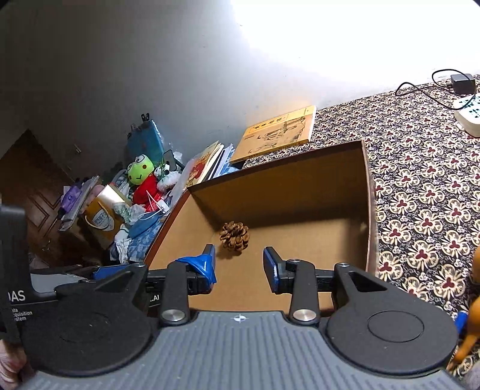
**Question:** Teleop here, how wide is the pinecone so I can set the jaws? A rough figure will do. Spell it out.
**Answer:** Five centimetres.

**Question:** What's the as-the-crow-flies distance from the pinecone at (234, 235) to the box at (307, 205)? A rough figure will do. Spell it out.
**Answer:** Thirteen centimetres.

